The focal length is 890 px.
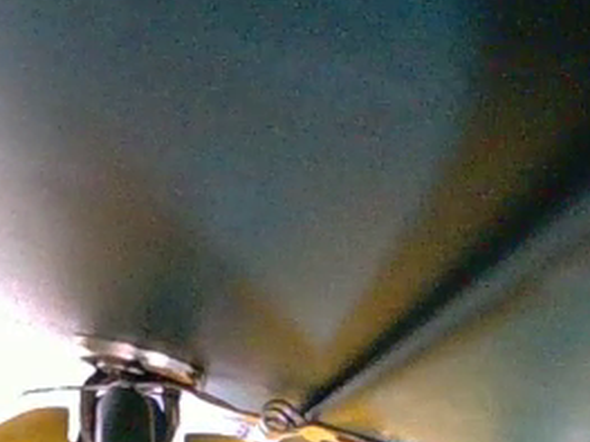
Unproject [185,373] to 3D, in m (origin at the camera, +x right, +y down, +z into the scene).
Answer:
(-0.012, 0.017, 0.097)

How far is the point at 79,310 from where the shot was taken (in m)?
0.09

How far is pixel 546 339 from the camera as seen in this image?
2.59 inches

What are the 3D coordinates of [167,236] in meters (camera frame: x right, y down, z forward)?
(-0.009, 0.001, 0.064)

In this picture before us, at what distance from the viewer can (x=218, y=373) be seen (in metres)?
0.10

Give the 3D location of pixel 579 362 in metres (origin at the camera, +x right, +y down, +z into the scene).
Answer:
(0.020, 0.010, 0.068)

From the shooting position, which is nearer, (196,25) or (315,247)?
(196,25)

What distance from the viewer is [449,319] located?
0.219 ft

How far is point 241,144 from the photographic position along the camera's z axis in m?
0.05

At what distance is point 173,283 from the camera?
7.3 cm

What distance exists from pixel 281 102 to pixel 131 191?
1.7cm

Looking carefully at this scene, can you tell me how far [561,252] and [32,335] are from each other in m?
0.07

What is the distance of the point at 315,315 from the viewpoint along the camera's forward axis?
0.238 ft

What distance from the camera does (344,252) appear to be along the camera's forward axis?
0.198 ft

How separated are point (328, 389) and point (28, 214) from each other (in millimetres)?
40

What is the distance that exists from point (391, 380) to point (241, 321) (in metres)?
0.01

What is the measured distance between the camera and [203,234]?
0.06m
